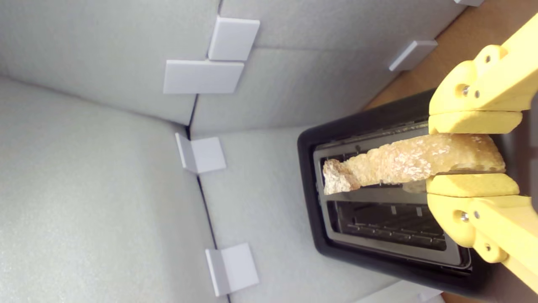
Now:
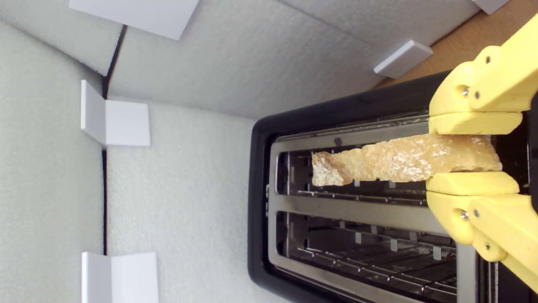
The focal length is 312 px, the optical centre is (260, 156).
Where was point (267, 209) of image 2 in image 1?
[320, 200]
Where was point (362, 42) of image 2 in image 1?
[372, 54]
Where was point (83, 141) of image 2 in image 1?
[185, 175]
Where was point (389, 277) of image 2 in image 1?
[410, 236]
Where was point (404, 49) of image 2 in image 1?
[411, 48]
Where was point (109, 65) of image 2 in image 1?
[189, 118]
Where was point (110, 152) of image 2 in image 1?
[202, 178]
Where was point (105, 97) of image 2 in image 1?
[189, 139]
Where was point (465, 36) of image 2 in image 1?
[461, 27]
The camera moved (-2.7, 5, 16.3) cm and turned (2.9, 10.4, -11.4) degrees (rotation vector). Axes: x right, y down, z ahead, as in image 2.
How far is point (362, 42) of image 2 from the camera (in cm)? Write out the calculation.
Same point in image 1: (372, 54)
Lens distortion: small
Corrected for the turn = (372, 54) rotated by (-2.9, -10.4, 11.4) degrees = (326, 93)
Shift in y = 93 - 42 = 51 px
Pixels from centre = 93 - 156 = -63 px
Depth = (focal length * move down - pixels from centre * move ahead) / shift = (312 * 5 - (-63) * 16.3) / 51 = (1560 - (-1026.9)) / 51 = 2586.9 / 51 = 50.7 cm
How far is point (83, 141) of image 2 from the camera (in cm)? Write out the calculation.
Same point in image 1: (185, 175)
Lens distortion: small
Corrected for the turn = (185, 175) rotated by (-2.9, -10.4, 11.4) degrees = (117, 170)
Shift in x = 117 - 83 = 34 px
Pixels from centre = 117 - 260 = -143 px
Depth = (focal length * move right - pixels from centre * move ahead) / shift = (312 * (-2.7) - (-143) * 16.3) / 34 = (-842.4 - (-2330.9)) / 34 = 1488.5 / 34 = 43.8 cm
